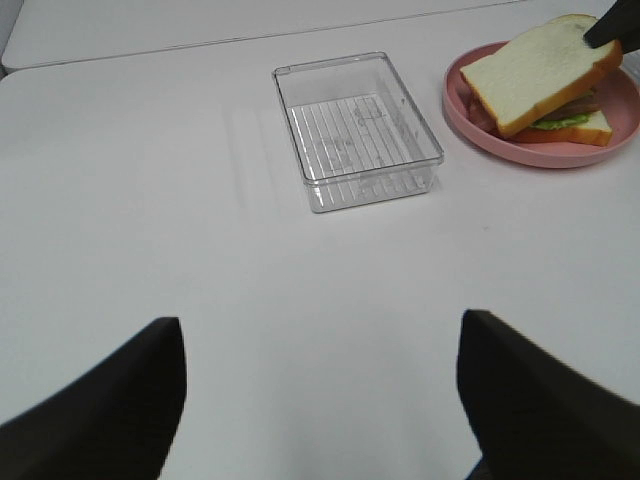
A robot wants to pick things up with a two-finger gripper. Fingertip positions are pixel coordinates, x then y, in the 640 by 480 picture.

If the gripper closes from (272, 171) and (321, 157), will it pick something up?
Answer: Yes

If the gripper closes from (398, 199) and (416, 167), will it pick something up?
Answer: No

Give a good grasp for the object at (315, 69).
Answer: [[382, 123], [426, 113]]

